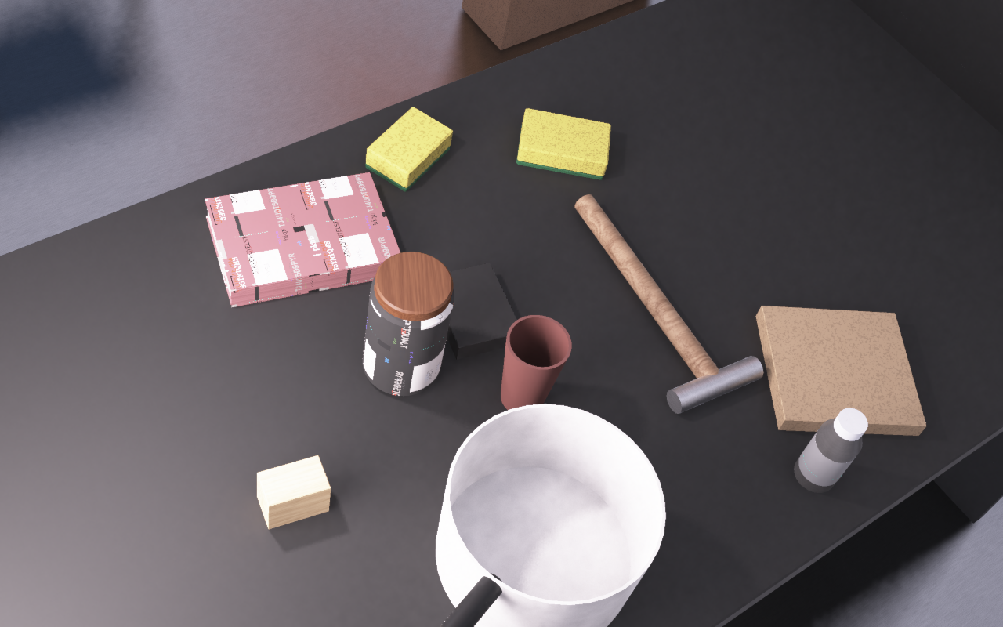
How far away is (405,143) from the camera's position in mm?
1467

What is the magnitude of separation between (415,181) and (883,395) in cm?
58.0

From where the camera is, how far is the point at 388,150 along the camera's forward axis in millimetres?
1456

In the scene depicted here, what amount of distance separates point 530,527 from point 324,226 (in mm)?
405

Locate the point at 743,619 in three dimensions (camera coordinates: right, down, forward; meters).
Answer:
(0.360, 0.456, 1.876)

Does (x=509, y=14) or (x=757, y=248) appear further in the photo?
(x=509, y=14)

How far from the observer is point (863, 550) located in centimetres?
197.6

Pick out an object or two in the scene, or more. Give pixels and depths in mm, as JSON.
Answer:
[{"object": "bottle", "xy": [831, 451], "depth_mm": 1252}, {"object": "box", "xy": [838, 369], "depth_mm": 1382}]

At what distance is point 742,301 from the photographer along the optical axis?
1447mm

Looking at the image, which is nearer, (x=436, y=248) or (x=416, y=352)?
(x=416, y=352)

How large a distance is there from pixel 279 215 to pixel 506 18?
1.196 meters

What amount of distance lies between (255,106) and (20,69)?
427 millimetres

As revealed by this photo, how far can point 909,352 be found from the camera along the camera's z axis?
56.72 inches

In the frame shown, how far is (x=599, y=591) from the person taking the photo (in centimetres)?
120.5

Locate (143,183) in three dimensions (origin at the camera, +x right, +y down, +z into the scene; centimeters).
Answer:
(-62.1, -22.5, 218.6)

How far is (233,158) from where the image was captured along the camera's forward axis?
7.382 ft

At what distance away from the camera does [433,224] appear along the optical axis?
1444mm
